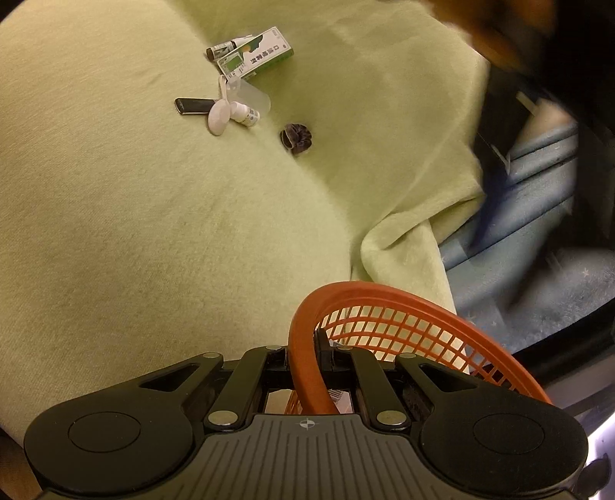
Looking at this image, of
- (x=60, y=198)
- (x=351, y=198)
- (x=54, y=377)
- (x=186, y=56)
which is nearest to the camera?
(x=54, y=377)

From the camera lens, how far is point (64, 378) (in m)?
0.129

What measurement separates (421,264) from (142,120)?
49.7 centimetres

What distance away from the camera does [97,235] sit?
0.179 m

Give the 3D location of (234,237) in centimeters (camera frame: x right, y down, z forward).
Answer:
(-6.6, -4.2, 31.6)

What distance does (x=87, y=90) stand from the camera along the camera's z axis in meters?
0.189

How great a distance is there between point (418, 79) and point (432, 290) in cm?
37.8

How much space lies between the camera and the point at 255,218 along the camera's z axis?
36.1 centimetres

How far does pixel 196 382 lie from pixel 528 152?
92.1 cm

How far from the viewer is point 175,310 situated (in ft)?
0.727

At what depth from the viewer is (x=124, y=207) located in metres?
0.207

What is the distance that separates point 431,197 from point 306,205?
26.9 cm

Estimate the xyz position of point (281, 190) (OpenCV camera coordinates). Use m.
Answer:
(-0.022, -0.135, 0.446)

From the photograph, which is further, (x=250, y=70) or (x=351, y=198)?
(x=351, y=198)

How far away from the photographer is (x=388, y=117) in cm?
46.9

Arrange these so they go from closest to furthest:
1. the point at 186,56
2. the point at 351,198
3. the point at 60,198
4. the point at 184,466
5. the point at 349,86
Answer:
the point at 184,466
the point at 60,198
the point at 186,56
the point at 349,86
the point at 351,198

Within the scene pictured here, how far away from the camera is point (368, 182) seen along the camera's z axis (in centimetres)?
57.2

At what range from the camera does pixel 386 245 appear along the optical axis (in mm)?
583

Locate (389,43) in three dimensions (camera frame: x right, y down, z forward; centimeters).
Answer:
(16.4, -40.2, 36.4)

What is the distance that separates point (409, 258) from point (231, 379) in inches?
20.26

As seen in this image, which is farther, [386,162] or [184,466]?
[386,162]

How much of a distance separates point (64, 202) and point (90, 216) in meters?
0.025

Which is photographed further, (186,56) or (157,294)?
(186,56)
